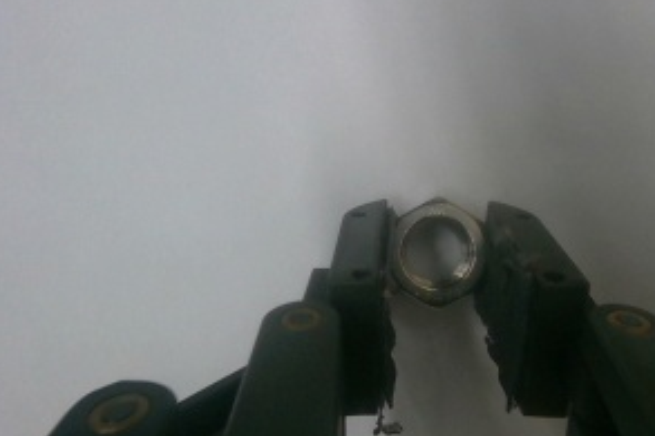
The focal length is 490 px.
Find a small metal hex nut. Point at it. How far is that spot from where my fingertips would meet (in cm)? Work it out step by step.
Where the fingertips would meet: pixel (426, 247), depth ≈ 11.2 cm
Small metal hex nut: pixel (437, 258), depth ≈ 9.6 cm
Ahead = object depth - fingertip depth = 9.6 - 11.2 = -1.6 cm
Right of the fingertips ≈ 0.1 cm
Down from the fingertips ≈ 0.1 cm
Total distance = sqrt(ahead^2 + right^2 + down^2) = sqrt((-1.6)^2 + 0.1^2 + 0.1^2) = 1.6 cm
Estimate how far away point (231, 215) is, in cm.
11.5
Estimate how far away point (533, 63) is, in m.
0.115
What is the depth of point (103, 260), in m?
0.115
